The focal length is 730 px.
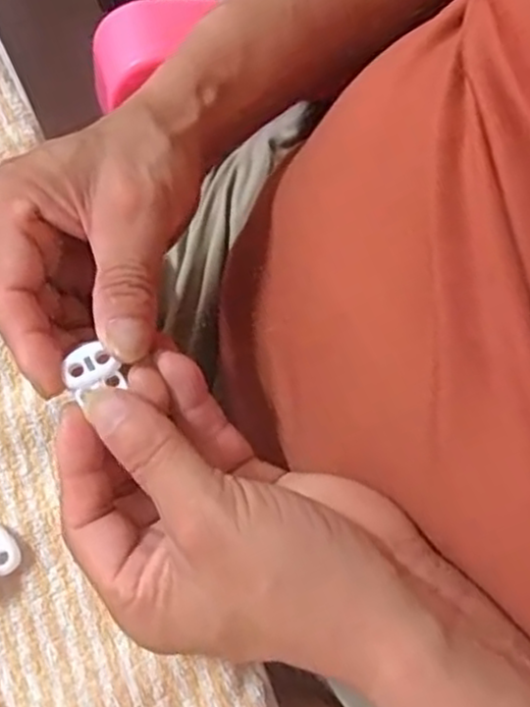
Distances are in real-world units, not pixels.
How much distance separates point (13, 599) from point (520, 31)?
273 mm

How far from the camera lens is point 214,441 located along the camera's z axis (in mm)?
274

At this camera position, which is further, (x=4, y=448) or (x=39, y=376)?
(x=4, y=448)

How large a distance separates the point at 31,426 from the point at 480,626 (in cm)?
18.5

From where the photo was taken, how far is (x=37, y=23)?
1235 mm

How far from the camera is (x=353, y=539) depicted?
232 mm

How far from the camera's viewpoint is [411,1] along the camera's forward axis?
36.7 centimetres

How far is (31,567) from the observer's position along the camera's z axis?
281mm

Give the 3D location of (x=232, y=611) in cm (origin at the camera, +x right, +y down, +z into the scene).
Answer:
(-1.1, 7.8, 22.4)

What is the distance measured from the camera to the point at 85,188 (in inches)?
10.57

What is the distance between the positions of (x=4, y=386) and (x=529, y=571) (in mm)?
215

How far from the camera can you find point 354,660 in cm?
22.0

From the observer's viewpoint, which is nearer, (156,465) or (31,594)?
(156,465)

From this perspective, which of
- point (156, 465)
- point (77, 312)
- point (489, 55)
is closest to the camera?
point (156, 465)

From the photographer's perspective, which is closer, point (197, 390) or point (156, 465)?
point (156, 465)

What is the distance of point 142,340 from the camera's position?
26.1 centimetres

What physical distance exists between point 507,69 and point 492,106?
13 mm

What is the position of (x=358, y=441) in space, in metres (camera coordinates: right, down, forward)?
(0.033, 0.032, 0.269)

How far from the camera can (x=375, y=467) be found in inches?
10.48

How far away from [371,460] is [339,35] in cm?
21.0

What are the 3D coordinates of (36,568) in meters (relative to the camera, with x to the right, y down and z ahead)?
(-0.090, 0.084, 0.281)

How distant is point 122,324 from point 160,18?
0.799 ft

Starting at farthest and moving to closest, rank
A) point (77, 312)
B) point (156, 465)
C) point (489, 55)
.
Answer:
point (77, 312) > point (489, 55) > point (156, 465)
